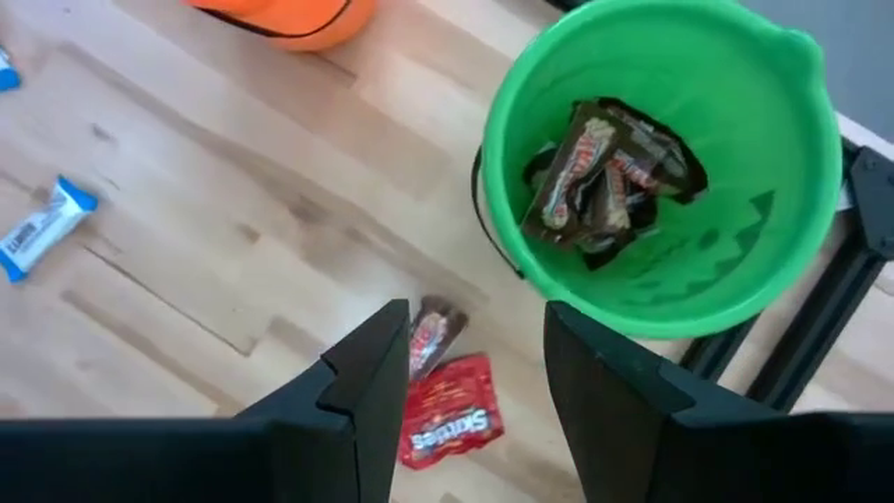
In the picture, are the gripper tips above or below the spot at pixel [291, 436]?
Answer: Above
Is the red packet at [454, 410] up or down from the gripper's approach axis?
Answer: down
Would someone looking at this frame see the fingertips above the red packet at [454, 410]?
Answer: Yes
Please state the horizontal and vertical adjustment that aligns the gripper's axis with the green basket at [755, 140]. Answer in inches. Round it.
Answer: right 6, up 1
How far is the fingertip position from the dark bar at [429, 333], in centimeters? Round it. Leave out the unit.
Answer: 22
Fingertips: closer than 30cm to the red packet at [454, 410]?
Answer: Yes
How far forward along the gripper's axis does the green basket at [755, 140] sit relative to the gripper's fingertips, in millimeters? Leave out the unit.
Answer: 157
